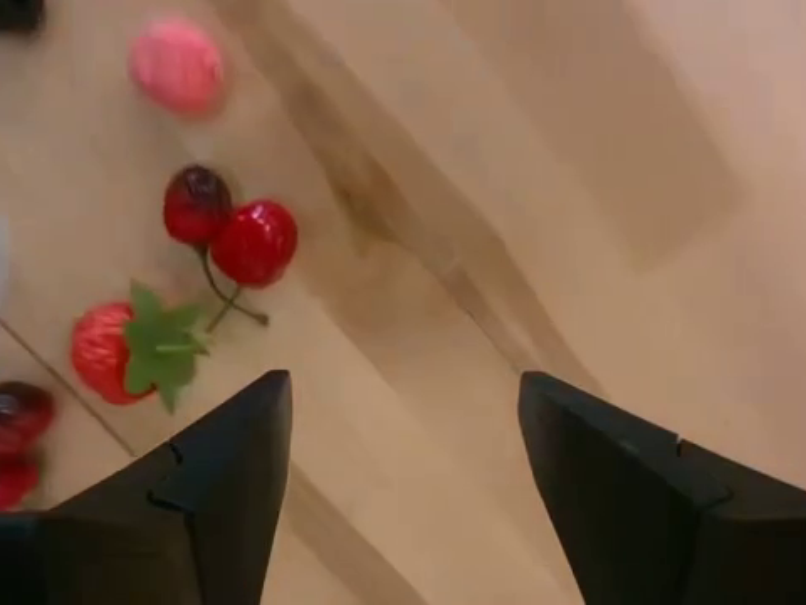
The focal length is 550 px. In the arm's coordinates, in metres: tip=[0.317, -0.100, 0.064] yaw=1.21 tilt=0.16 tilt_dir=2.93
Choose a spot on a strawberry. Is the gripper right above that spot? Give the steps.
Strawberry: at (128, 350)
Where the gripper would land: (405, 307)
Gap right in the picture ≈ -0.086 m
Gap up in the picture ≈ -0.008 m
Picture right, in the arm's axes = (cos(yaw), sin(yaw)) = (cos(1.21), sin(1.21)) = (0.353, 0.936)
Picture up, in the arm's axes = (-sin(yaw), cos(yaw)) = (-0.936, 0.353)
Move = gap right × picture right + gap up × picture up = -0.086 × (0.353, 0.936) + (-0.008) × (-0.936, 0.353) = (-0.023, -0.083) m
Target = tip + move = (0.317, -0.100) + (-0.023, -0.083) = (0.294, -0.183) m
Distance to move = √((-0.023)² + (-0.083)²) = 0.086 m
Lined up (within 0.02 m)? 0.086 ≥ 0.02, so no
